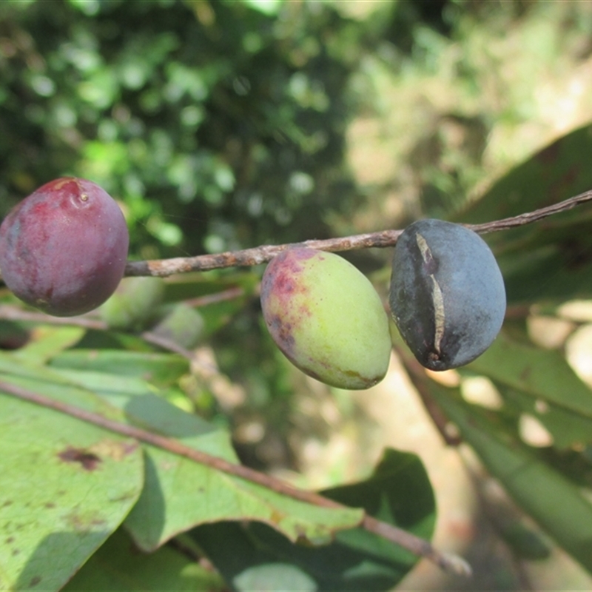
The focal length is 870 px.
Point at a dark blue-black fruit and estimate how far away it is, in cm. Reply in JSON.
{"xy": [445, 294], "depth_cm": 10.2}
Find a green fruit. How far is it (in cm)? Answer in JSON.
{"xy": [326, 317], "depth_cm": 10.6}
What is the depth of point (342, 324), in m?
0.107
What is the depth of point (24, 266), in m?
0.112
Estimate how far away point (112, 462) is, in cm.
13.5
